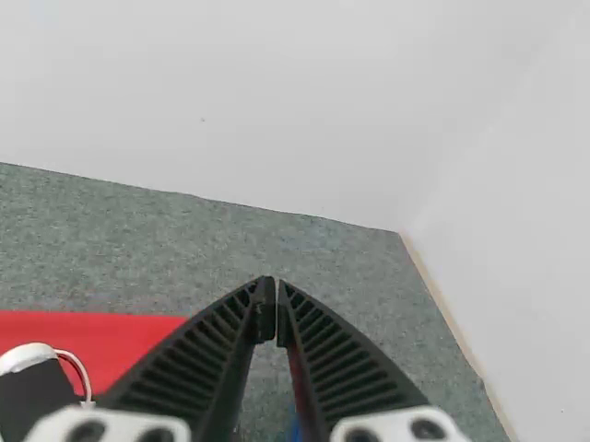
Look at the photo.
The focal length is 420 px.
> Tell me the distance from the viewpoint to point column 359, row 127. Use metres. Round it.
0.61 m.
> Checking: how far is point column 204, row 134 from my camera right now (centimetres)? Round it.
58 cm.
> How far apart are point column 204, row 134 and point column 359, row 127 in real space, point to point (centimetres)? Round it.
22 cm.
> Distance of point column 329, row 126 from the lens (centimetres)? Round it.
61 cm.
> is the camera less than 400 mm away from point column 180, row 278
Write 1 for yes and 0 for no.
0
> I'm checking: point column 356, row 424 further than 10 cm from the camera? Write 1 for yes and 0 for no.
0
